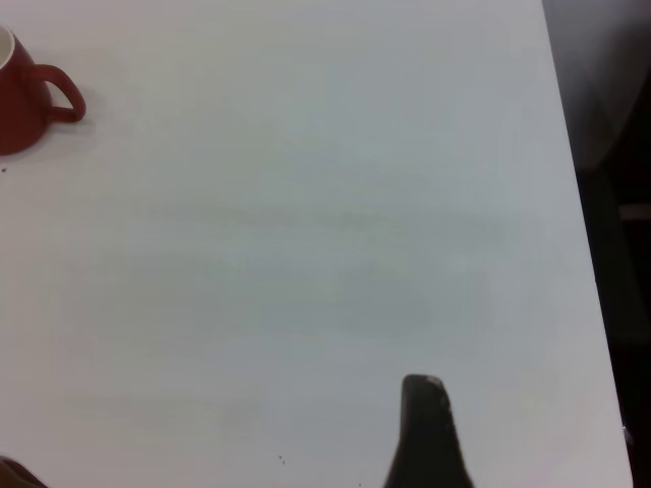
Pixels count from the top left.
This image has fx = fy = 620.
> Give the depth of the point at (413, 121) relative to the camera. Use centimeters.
59.4 cm
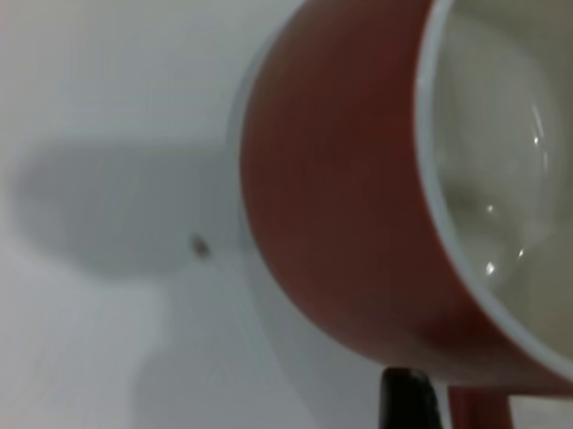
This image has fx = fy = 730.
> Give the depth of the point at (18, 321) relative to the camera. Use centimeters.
15.8 cm
